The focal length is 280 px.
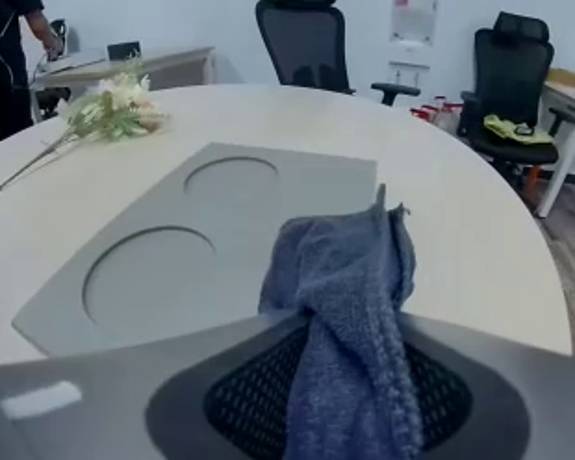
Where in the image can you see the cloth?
(347, 306)

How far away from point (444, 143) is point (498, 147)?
1071 millimetres

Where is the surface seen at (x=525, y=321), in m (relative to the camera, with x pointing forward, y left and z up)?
(0.163, -0.169, -0.078)

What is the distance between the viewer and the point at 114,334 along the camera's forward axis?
5.77 inches

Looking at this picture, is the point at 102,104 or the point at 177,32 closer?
the point at 102,104

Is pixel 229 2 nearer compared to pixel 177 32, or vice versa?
pixel 229 2

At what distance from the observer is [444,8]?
3.807 feet

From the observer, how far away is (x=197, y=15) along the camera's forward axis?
171.0cm

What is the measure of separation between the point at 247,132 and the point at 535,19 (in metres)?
1.796

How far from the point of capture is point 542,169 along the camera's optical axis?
157.3 centimetres

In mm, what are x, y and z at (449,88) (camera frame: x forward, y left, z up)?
(1457, -1041, 901)

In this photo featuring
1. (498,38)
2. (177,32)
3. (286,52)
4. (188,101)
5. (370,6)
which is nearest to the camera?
(188,101)

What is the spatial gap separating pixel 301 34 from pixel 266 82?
0.946 meters

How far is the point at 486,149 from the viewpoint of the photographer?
1135mm

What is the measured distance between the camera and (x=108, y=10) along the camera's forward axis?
188.6cm

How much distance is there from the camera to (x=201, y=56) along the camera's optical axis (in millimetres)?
1733

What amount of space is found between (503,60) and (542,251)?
5.564 ft

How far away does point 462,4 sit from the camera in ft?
3.623
